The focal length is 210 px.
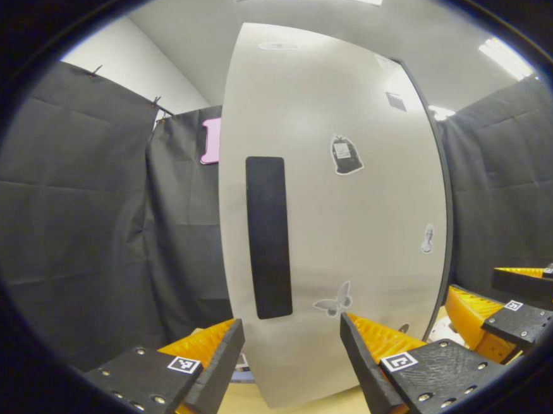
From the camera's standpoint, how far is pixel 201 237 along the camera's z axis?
3.118 feet

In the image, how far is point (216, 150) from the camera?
1090 mm

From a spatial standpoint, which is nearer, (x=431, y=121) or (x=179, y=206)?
(x=431, y=121)

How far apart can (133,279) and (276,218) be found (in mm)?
1006

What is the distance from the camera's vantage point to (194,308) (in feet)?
2.87

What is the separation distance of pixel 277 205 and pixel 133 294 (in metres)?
1.03

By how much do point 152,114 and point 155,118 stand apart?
0.136ft

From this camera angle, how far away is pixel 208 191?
101.6cm

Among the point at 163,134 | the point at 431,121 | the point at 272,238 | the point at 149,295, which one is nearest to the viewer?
the point at 272,238

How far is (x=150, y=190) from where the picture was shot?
99.8cm

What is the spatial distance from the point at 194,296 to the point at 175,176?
2.454 ft

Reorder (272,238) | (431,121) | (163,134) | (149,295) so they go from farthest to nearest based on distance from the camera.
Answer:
(163,134) > (149,295) > (431,121) > (272,238)

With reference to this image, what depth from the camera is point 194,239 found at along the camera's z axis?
947 millimetres

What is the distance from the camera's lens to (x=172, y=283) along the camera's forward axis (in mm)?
890

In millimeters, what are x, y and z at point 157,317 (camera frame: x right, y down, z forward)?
(-661, 672, 798)

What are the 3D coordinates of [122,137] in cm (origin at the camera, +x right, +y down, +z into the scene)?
(-88.9, -46.3, 84.8)

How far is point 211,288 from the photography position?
89.7 centimetres

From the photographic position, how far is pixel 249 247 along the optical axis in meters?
0.18

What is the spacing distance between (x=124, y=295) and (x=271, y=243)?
983mm

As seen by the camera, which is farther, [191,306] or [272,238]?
[191,306]

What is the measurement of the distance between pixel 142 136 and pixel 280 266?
4.370ft

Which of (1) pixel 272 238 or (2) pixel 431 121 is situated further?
(2) pixel 431 121

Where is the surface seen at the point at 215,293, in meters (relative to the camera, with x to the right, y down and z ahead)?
(-0.308, 0.488, 0.892)
